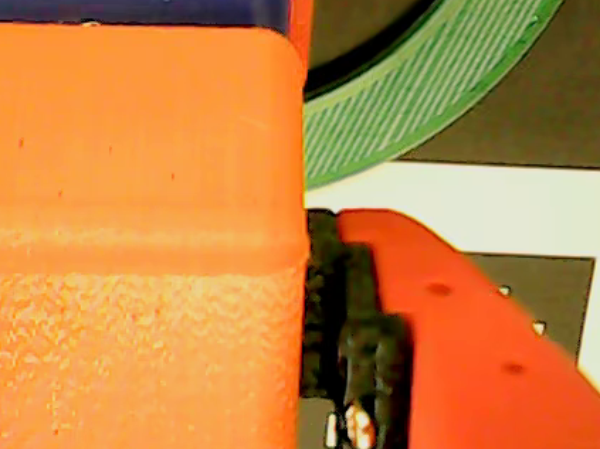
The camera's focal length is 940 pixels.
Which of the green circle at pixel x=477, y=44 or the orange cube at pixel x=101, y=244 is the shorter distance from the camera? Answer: orange cube
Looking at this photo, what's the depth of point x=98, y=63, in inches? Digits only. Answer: 4.5
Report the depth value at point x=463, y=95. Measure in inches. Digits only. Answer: 8.0
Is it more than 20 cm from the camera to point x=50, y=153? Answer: Nope.
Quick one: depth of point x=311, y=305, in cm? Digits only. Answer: 12.2
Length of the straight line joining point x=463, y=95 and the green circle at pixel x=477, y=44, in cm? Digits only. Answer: 1.2
